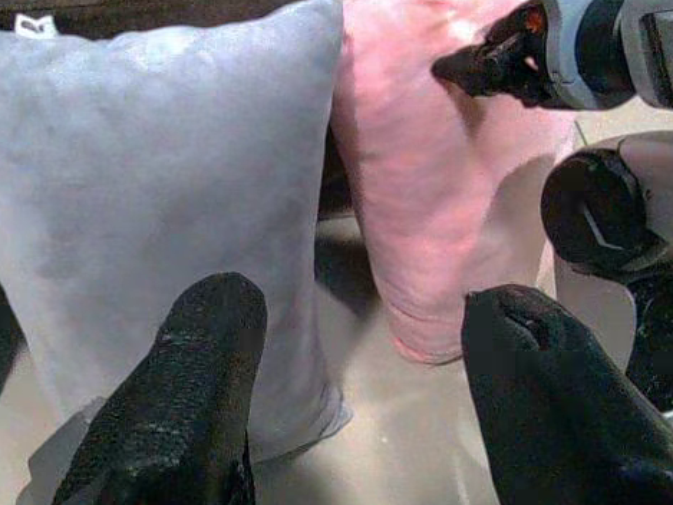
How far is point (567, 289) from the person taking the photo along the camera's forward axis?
1.565 feet

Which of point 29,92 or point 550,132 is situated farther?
point 550,132

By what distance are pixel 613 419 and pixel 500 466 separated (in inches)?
1.01

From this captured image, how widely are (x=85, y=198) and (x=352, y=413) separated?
0.397m

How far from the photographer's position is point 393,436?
24.01 inches

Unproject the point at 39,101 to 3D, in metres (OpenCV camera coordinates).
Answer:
(-0.151, -0.077, 0.291)

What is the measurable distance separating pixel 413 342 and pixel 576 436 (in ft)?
1.795

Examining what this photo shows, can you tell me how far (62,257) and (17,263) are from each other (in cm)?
3.4

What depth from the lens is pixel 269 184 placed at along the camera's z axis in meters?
0.339

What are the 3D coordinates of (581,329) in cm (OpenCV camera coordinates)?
(3.3, 1.0, 8.0)

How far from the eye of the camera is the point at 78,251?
0.328m

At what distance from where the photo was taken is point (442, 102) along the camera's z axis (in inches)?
15.52

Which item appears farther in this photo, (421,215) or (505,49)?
(421,215)

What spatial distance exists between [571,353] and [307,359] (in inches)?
16.07

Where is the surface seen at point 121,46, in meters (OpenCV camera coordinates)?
(-0.109, -0.104, 0.290)

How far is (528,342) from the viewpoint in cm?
8.0

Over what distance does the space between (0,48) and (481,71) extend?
0.262 metres

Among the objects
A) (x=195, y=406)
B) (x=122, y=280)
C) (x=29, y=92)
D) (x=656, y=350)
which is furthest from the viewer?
(x=656, y=350)

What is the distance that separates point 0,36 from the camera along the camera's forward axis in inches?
11.44

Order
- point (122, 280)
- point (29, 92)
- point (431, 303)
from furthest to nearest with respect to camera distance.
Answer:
point (431, 303) → point (122, 280) → point (29, 92)

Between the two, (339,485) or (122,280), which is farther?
(339,485)

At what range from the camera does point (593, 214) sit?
401 mm

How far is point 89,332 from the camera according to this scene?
1.201 feet
